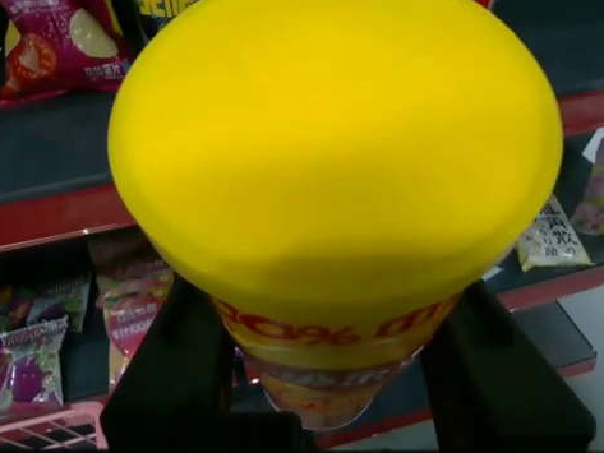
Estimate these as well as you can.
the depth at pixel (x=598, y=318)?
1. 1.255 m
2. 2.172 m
1.
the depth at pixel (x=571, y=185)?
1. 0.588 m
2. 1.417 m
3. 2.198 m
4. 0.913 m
4.
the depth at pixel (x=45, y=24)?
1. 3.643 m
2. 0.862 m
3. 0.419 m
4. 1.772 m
3.
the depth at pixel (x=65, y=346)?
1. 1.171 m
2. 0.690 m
2.
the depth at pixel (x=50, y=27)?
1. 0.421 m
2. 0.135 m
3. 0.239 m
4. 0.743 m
1.
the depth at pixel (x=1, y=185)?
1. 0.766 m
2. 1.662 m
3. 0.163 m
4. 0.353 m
4.
